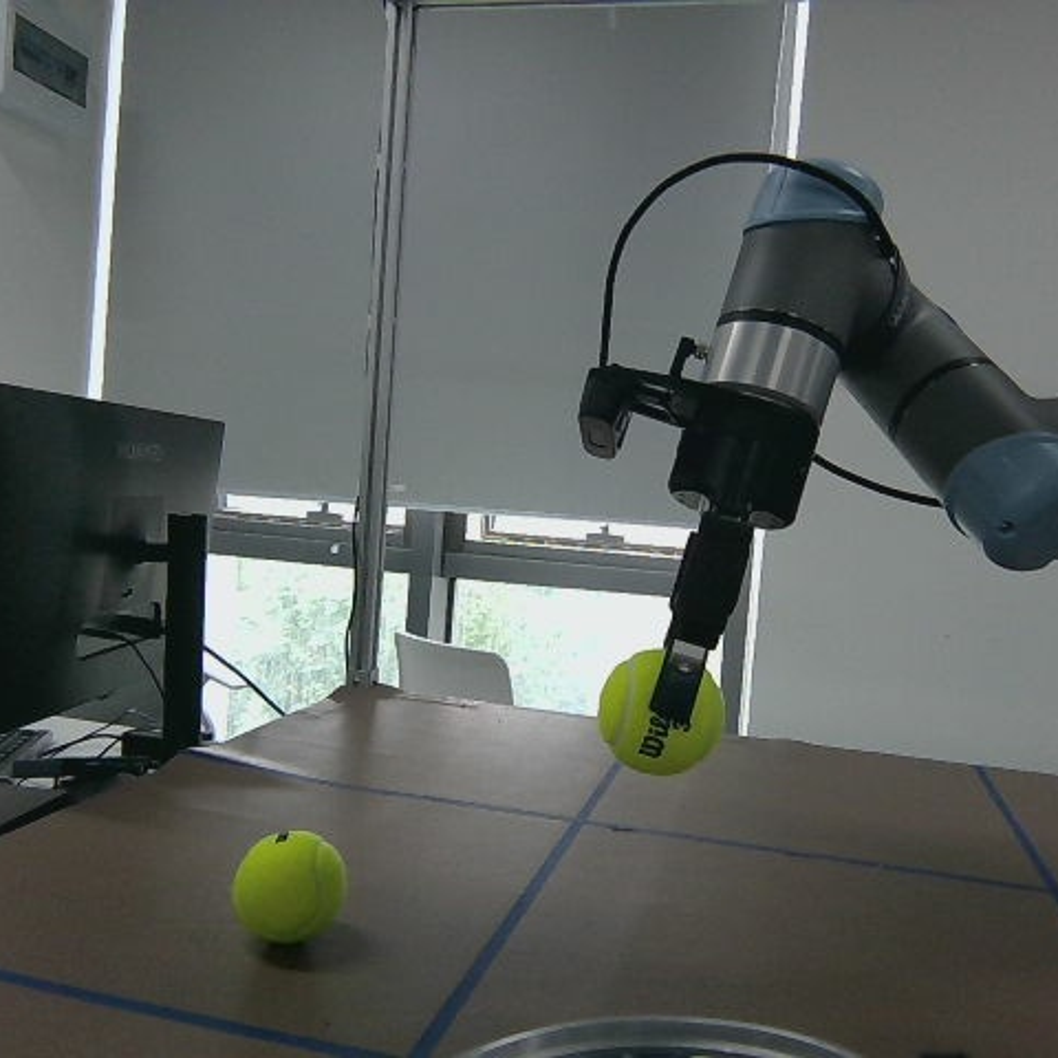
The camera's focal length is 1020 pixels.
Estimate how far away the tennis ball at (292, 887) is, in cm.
63.3
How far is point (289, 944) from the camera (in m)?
0.637
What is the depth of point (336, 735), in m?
1.117
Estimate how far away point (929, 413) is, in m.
0.603
